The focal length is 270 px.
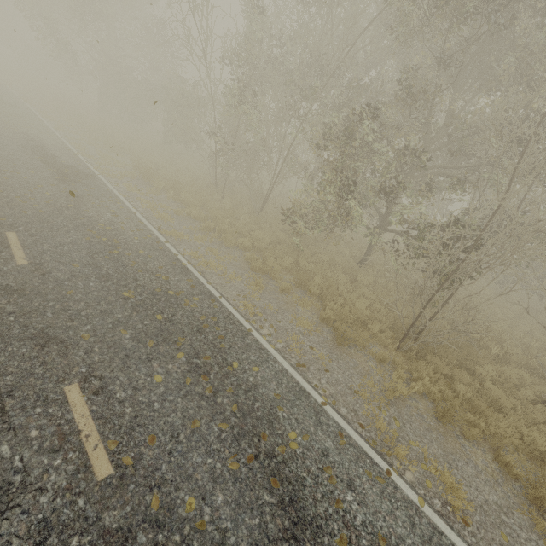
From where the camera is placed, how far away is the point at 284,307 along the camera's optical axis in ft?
27.3

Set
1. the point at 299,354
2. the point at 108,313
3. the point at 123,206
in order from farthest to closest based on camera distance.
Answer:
the point at 123,206 → the point at 299,354 → the point at 108,313

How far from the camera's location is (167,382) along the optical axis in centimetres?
468

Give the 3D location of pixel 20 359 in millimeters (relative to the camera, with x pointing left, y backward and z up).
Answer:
(3874, -4195, -1331)

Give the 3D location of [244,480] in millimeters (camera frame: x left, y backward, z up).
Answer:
(399, -3812, -2901)

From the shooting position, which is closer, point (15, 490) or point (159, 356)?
point (15, 490)

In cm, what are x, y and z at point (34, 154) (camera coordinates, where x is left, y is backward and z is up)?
(995, -1139, 493)

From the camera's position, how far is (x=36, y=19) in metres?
20.5

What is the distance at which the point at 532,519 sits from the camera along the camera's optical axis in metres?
5.06

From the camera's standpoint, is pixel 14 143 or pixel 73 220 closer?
pixel 73 220

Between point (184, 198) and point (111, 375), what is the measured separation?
975 cm

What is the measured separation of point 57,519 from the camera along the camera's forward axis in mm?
2924

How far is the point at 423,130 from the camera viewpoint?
11383 millimetres

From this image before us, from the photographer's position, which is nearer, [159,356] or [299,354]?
[159,356]

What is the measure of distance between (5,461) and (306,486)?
3837 mm

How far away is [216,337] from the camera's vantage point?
602cm

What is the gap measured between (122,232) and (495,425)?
11.5 m

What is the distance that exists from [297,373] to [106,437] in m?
3.63

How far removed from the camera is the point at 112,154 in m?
16.0

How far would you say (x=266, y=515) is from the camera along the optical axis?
3557 mm

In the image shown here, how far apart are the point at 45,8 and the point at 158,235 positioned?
25022 millimetres

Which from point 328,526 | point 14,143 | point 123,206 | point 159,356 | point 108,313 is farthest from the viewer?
point 14,143

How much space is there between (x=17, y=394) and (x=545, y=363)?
15.3 m
